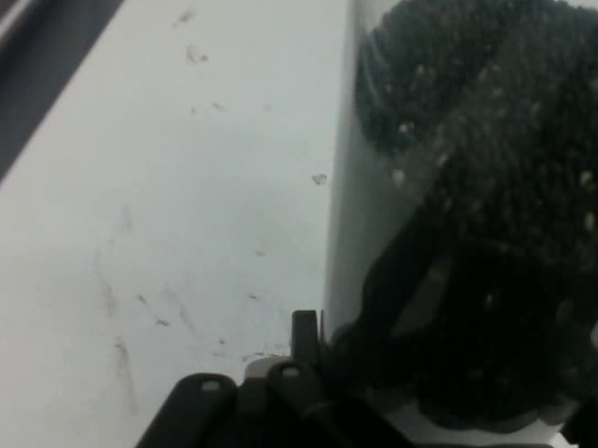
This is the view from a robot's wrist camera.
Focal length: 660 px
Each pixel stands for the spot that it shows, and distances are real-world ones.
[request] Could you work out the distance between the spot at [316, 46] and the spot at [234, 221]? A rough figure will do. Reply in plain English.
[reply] That's roughly 14 centimetres.
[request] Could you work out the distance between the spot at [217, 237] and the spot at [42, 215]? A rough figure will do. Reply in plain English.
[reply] That's roughly 8 centimetres.
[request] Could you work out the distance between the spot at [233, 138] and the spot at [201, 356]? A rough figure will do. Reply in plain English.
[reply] That's roughly 12 centimetres.
